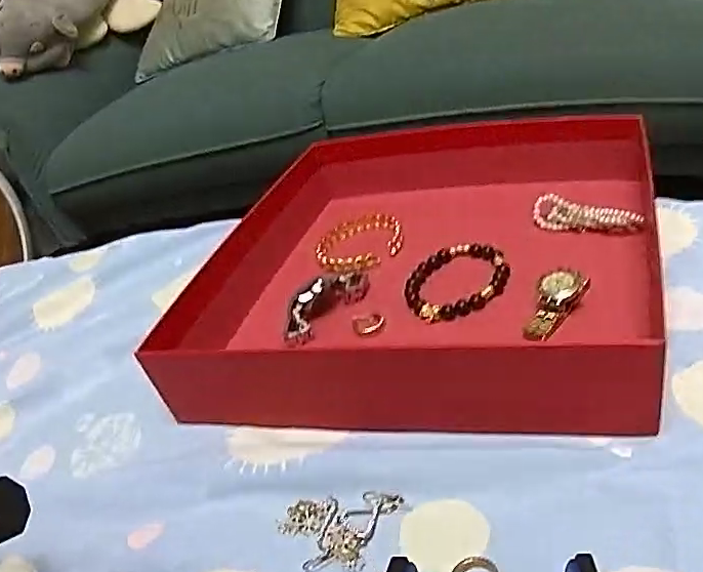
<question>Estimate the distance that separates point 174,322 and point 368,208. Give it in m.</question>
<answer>Somewhere around 0.189 m.</answer>
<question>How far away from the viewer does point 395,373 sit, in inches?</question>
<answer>It's about 9.8 in away.</answer>
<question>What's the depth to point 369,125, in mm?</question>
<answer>Roughly 964 mm from the viewpoint.</answer>
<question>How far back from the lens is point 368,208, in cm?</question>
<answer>Maybe 46.6 cm.</answer>
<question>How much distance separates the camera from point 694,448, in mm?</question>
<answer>It's 213 mm away.</answer>
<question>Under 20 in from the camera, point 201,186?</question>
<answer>no</answer>
